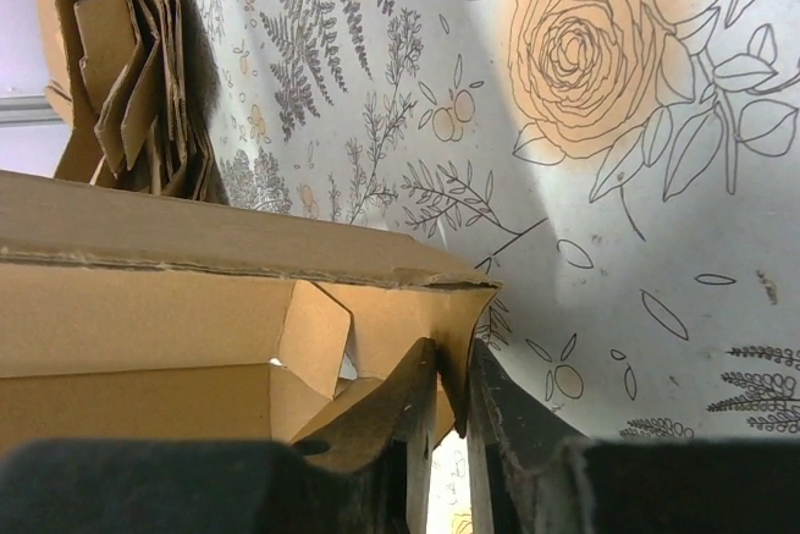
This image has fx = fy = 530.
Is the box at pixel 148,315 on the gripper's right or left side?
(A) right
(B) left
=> B
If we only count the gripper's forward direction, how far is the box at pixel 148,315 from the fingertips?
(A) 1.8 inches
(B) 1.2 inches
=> B
